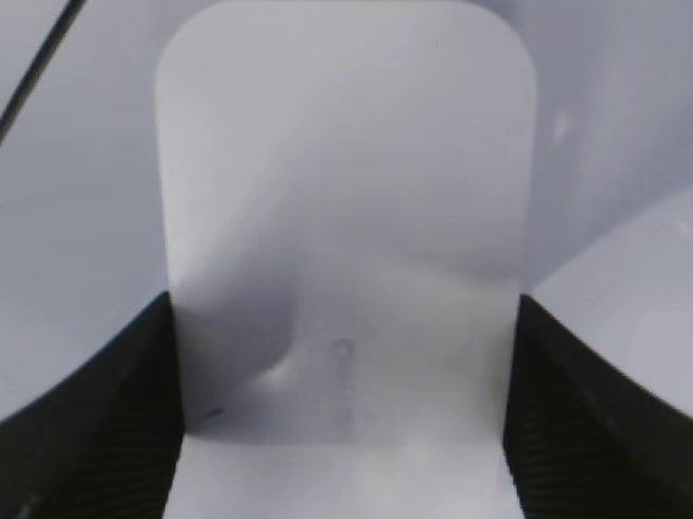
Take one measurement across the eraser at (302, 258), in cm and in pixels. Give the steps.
Real size ≈ 6.1 cm
Endpoints: (168, 258), (520, 258)
Size in the image = 520 - 168 = 352 px
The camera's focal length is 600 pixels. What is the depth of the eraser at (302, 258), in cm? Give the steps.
Depth = focal length · real size / size in the image = 600 · 6.1 / 352 = 10.4 cm
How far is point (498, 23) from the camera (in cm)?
9.5
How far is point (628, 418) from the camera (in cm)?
7.5
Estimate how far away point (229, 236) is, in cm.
10.4
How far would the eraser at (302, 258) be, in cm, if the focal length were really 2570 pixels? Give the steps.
Depth = focal length · real size / size in the image = 2570 · 6.1 / 352 = 44.5 cm
